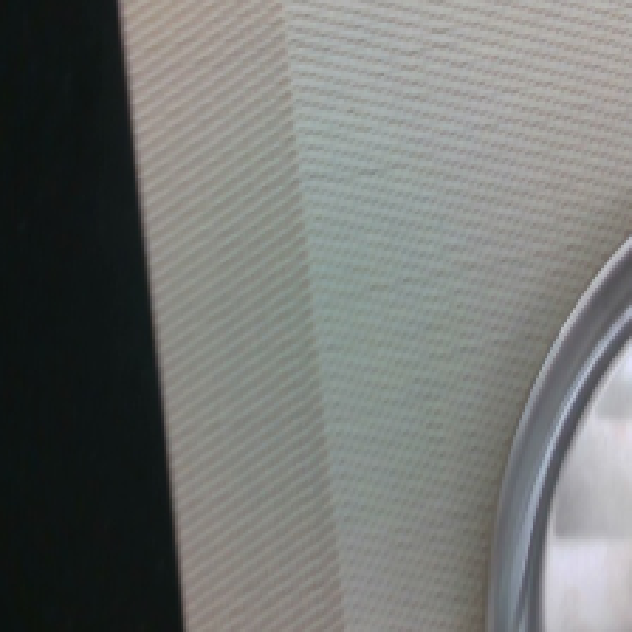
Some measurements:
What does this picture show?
It shows a pale surface with a fine ribbed texture, a plain black area along the left side, and part of a rounded object with a shiny silver rim at the lower right.

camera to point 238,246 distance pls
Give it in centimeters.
Roughly 18.6 cm

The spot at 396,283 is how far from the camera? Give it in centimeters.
Roughly 18.7 cm

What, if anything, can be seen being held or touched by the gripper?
Nothing can be seen being held or touched by the gripper.

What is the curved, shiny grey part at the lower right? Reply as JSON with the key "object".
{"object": "silver rim of a rounded object"}

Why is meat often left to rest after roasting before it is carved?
Resting helps the meat keep more of its juices when it is cut.

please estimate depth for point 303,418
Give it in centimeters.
Roughly 18.5 cm

